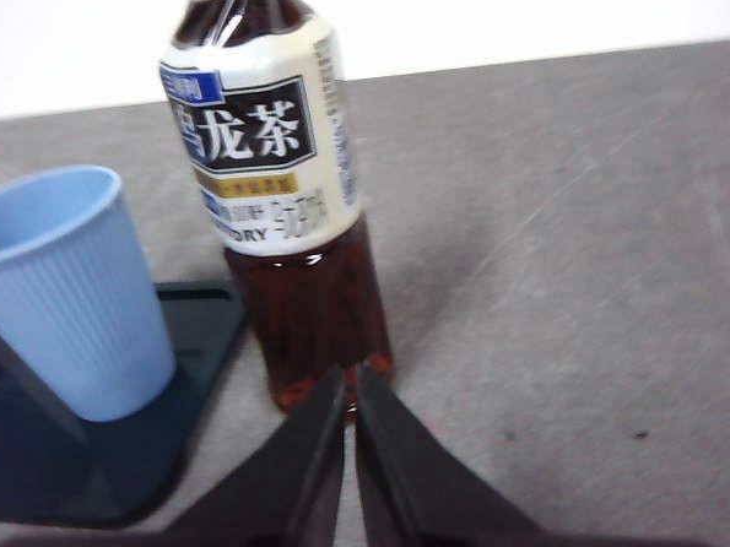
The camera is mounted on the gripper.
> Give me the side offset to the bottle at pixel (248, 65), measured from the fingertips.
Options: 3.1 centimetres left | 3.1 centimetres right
3.1 centimetres left
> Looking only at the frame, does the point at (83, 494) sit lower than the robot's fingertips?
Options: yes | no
yes
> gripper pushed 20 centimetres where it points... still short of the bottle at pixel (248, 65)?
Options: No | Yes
No
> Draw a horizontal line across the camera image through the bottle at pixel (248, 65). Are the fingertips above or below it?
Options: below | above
below
